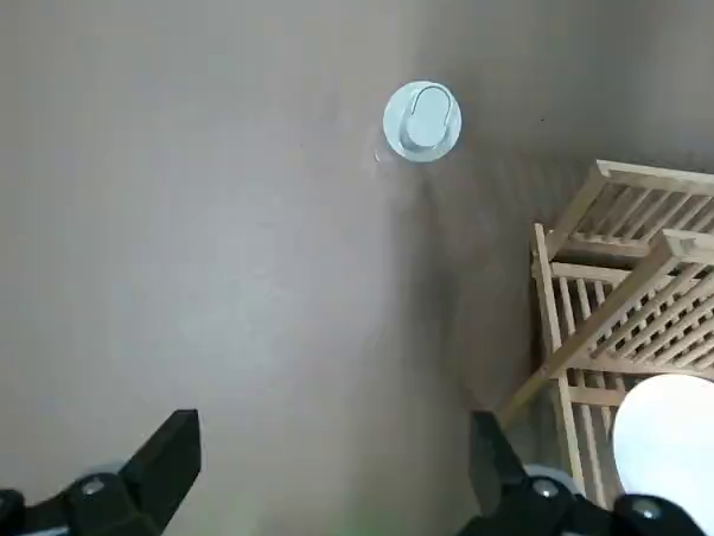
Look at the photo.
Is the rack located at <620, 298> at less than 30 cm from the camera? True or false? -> False
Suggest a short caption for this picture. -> Robot gripper above a grey surface with a wooden rack
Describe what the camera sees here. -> A plain greyish surface fills most of the view, with a small, round, pale blue-white object standing on it near the top. On the right is a slatted wooden rack with a white rounded object at its lower part. Two black gripper fingers reach in from the bottom edge.
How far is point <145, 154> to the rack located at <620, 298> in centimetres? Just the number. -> 54.3
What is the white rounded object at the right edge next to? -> The wooden rack
